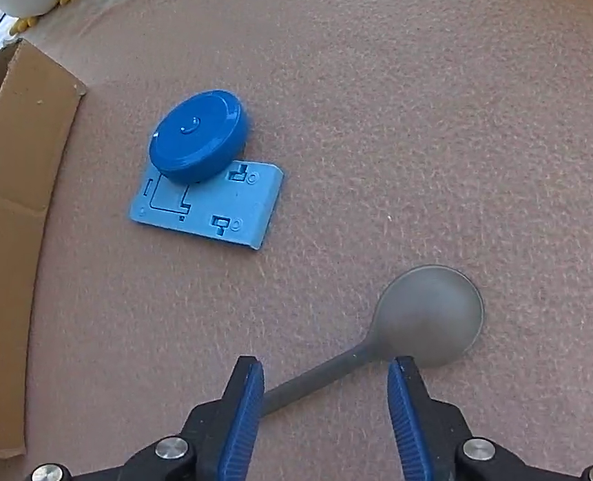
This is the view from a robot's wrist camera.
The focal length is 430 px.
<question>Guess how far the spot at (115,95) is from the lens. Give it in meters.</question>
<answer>0.25 m</answer>
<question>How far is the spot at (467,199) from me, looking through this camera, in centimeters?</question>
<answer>15 cm</answer>
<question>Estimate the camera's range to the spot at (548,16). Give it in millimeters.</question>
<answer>159 mm</answer>
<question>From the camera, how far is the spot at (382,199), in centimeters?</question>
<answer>16 cm</answer>
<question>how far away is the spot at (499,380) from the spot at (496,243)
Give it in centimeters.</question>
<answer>5 cm</answer>
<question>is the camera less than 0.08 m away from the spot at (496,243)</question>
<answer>No</answer>
